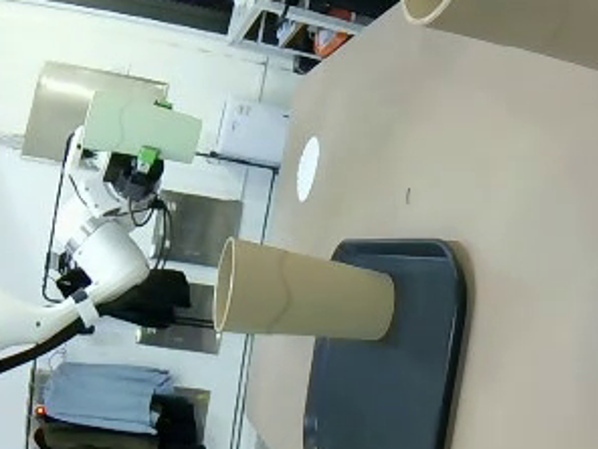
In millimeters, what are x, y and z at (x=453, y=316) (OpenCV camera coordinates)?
(116, 69, 541)

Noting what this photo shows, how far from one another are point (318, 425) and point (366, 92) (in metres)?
0.403

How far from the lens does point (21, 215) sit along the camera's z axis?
424.4 cm

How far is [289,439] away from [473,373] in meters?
0.481

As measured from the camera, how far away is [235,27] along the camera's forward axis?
3.671 m

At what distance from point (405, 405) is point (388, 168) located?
267 mm

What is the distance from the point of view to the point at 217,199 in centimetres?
454.3

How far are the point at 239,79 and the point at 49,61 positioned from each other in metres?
1.212

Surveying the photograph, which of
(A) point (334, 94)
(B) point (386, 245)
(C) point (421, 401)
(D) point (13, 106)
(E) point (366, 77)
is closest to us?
(C) point (421, 401)

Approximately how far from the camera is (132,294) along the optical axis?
163.75 inches

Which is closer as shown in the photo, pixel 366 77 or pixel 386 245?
pixel 386 245

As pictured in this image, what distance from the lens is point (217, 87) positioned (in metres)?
4.590

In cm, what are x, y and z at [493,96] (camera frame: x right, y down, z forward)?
(15.3, -10.5, 56.6)

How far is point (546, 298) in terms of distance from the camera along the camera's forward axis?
0.446 m

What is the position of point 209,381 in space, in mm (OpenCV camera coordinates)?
(-569, 958, 4461)

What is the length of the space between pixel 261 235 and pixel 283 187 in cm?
334.1

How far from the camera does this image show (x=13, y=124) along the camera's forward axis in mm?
4280

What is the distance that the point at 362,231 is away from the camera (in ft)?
2.661

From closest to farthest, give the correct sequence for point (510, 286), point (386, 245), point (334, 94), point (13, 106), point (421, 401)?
point (510, 286), point (421, 401), point (386, 245), point (334, 94), point (13, 106)

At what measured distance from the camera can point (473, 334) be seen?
529mm

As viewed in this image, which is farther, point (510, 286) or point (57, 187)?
point (57, 187)

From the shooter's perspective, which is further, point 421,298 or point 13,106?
point 13,106

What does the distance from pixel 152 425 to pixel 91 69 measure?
219.3cm
